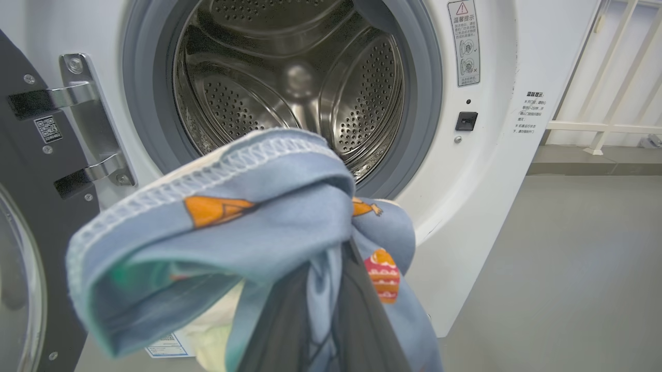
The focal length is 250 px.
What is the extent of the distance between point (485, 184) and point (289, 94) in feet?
1.399

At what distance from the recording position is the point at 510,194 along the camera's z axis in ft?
1.094

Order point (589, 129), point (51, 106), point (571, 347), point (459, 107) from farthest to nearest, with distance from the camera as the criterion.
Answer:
1. point (589, 129)
2. point (571, 347)
3. point (459, 107)
4. point (51, 106)

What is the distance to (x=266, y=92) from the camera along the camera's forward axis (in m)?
0.565

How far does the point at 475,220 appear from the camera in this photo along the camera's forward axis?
35.1 centimetres

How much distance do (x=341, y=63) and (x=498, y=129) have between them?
0.356 meters

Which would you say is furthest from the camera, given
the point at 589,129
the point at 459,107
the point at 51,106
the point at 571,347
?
the point at 589,129

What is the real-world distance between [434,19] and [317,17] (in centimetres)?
29.1

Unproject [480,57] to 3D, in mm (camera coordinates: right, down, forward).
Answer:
(156, -129, 259)

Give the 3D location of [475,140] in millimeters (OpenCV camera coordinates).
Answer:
(174, -49, 304)

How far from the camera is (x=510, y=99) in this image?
268 millimetres

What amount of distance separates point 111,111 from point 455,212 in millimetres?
415

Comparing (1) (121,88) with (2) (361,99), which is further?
(2) (361,99)

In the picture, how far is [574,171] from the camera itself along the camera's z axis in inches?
48.05

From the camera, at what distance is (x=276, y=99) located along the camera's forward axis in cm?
57.3

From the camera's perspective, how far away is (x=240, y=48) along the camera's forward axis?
0.503 m

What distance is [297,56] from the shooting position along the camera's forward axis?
0.514 meters

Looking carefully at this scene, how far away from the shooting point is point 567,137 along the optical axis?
133.3 cm

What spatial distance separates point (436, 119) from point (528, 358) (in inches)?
21.66

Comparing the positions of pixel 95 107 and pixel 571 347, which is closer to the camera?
pixel 95 107

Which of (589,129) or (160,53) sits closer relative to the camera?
(160,53)

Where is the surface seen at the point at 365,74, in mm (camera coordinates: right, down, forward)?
(79, -238, 566)
